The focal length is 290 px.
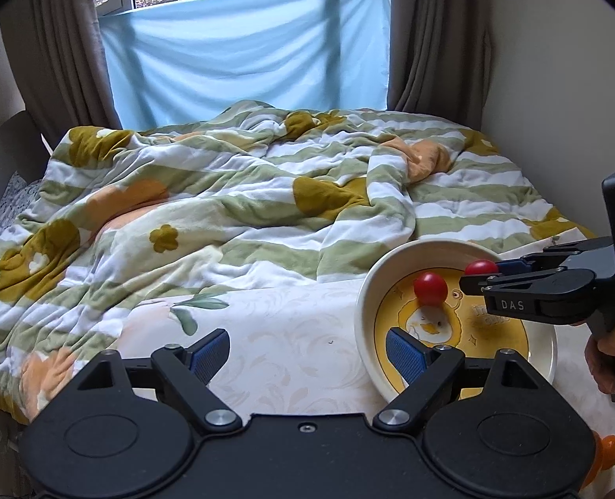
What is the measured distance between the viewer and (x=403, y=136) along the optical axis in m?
0.93

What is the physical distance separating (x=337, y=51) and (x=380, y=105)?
36.7cm

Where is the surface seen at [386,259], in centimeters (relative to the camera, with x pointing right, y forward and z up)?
(7.2, 26.1, -0.9)

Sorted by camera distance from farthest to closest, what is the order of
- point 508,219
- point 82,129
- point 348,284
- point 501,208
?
1. point 82,129
2. point 501,208
3. point 508,219
4. point 348,284

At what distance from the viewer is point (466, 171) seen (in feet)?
2.49

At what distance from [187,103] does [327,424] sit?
145.0 cm

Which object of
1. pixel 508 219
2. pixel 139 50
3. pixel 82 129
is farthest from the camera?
pixel 139 50

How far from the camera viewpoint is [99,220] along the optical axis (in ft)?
2.04

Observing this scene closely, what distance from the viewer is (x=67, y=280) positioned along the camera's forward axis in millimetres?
547

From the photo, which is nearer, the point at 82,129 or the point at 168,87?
the point at 82,129

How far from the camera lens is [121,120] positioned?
3.646 feet

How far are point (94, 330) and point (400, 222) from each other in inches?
24.73

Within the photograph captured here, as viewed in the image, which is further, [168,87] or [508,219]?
[168,87]

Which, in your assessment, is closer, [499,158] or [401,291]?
[401,291]

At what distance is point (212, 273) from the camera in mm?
536

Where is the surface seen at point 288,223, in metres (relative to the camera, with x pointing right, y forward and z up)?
(-0.041, 0.630, 0.057)

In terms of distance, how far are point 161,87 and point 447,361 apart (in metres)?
1.48

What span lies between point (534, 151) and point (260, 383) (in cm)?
117.4

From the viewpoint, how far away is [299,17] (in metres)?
0.98

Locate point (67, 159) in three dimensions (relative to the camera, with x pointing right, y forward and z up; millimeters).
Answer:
(-766, 676, 303)

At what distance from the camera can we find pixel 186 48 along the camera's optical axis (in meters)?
1.00

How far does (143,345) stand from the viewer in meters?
0.24

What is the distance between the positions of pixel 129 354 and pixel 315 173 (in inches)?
25.39
